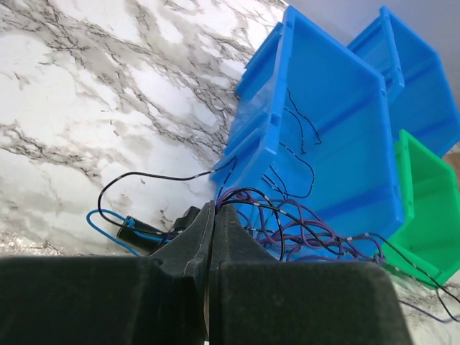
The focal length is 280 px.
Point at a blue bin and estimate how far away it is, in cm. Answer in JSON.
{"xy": [422, 106], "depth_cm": 49.3}
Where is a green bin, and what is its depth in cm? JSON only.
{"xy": [427, 238], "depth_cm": 39.8}
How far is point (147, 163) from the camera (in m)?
0.272
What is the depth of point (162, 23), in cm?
35.8
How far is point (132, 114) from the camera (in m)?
0.285
